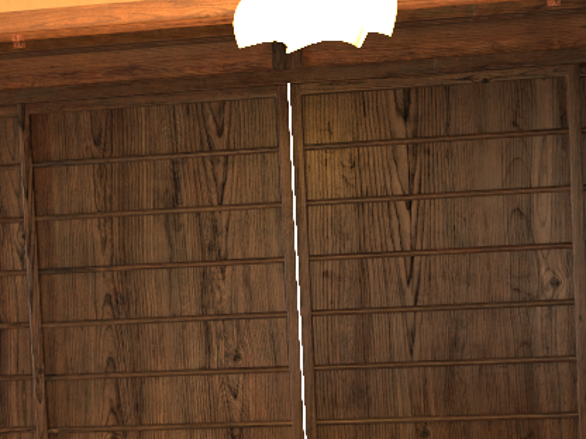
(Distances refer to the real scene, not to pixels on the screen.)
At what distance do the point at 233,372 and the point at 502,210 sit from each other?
1.07 metres

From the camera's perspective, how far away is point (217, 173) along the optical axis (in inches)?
174

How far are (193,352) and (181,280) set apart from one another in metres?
0.26

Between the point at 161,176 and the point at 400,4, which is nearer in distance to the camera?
the point at 400,4

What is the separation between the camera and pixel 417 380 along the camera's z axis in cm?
438

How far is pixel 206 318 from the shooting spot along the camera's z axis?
4386 mm

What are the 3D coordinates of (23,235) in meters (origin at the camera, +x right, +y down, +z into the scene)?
(-0.98, 0.06, 4.47)

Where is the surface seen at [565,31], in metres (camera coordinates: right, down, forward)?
(0.89, -0.62, 4.35)

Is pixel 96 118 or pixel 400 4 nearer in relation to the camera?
pixel 400 4

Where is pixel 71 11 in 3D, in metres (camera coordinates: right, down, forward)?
(-0.57, -0.54, 3.21)

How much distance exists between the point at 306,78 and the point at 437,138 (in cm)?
49

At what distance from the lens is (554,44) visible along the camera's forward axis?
14.3 ft

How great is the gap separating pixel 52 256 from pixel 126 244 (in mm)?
272

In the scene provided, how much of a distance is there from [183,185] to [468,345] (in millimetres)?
1130

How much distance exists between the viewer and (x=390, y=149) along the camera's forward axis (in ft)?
14.4

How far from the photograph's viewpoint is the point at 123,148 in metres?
4.42

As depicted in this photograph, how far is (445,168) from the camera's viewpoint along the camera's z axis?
4385 mm

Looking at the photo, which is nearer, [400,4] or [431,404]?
[400,4]

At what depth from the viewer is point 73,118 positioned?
4422 mm

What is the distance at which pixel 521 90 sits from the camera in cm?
438

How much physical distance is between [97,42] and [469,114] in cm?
160
